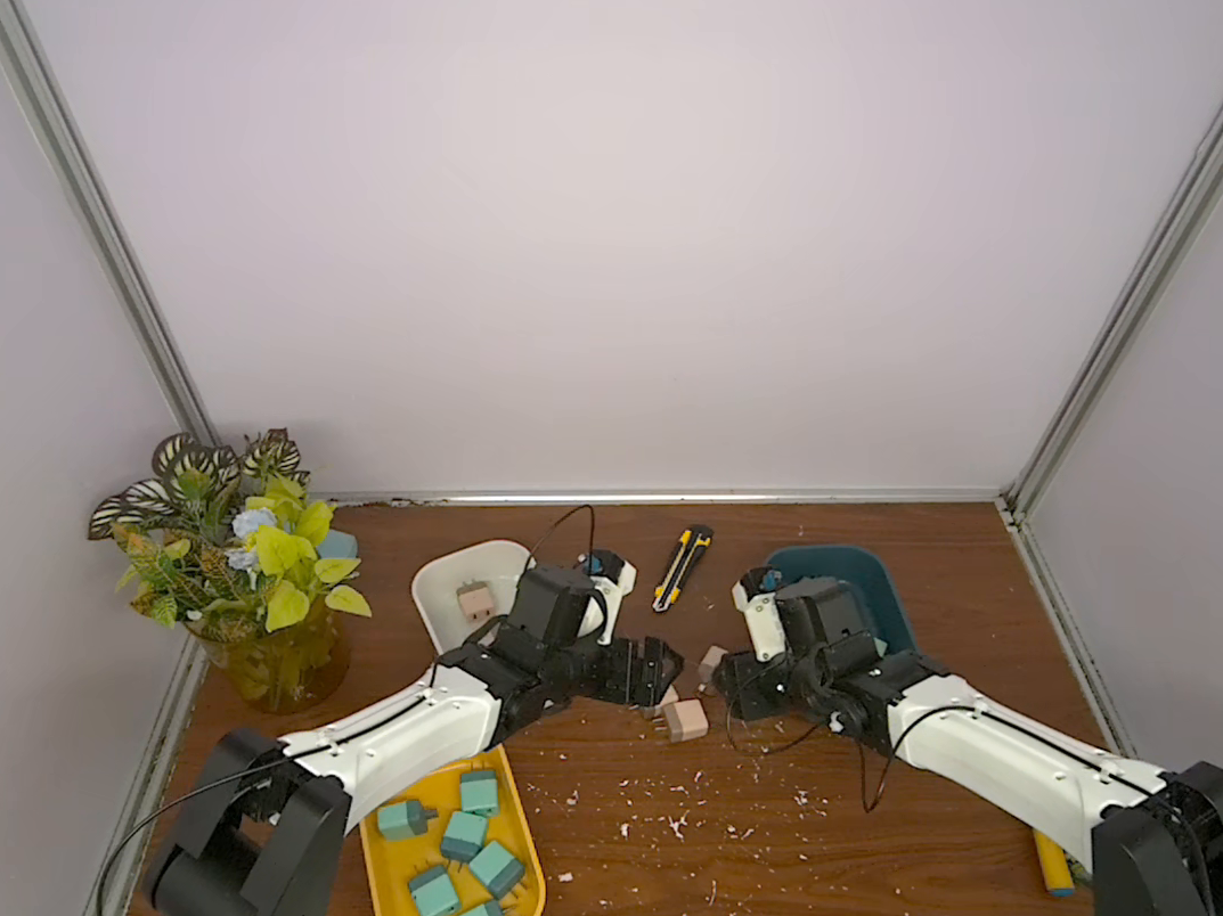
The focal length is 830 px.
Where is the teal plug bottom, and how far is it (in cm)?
(497, 869), 85.3 cm
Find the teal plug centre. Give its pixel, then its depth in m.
(464, 834), 0.887 m
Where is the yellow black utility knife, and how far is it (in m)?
(692, 542), 1.161 m
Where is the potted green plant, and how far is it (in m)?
(235, 547), 0.848 m
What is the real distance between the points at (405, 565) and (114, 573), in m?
0.346
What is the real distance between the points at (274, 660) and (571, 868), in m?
0.432
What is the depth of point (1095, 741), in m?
0.978
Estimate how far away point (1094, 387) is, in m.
1.064
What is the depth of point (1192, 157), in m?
0.877
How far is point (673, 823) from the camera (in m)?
0.916
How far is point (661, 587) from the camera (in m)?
1.117
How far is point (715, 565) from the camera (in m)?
1.148
